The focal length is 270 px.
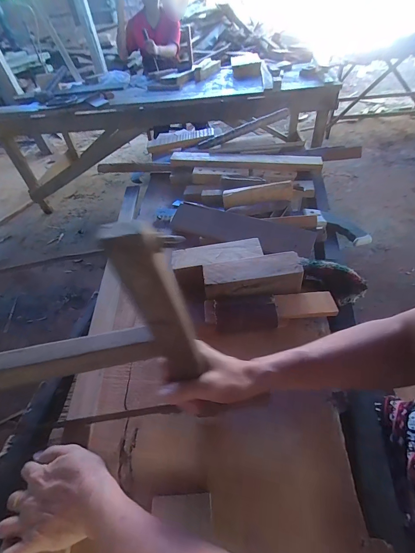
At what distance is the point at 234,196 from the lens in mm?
686

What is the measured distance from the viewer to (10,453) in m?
0.382

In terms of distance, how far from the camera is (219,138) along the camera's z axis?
0.968 m

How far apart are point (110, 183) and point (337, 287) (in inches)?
90.68

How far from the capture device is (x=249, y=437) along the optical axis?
351mm

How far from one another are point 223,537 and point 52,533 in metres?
0.183

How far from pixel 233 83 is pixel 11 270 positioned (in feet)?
5.785

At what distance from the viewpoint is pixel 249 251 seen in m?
0.494

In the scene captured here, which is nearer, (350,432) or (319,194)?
(350,432)

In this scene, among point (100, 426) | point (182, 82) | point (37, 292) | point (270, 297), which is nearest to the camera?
point (100, 426)

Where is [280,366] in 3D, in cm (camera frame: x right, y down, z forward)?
(8.5, 10.5, 31.2)

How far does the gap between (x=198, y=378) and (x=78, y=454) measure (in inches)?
7.57

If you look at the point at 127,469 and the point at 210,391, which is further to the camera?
the point at 127,469

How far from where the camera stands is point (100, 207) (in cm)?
212.9

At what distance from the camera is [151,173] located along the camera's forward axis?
87.5 centimetres

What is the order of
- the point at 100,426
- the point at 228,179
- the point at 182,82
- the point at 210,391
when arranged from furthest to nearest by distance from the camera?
1. the point at 182,82
2. the point at 228,179
3. the point at 100,426
4. the point at 210,391

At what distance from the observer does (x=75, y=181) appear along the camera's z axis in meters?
2.362

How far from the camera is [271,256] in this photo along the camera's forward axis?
1.562ft

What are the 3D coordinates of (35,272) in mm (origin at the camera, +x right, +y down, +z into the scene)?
(-1034, -22, 1620)

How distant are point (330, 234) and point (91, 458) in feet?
2.070

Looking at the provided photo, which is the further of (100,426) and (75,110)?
(75,110)

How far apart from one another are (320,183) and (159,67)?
187.3 cm

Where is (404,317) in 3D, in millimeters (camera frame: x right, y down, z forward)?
(236, 49, 322)
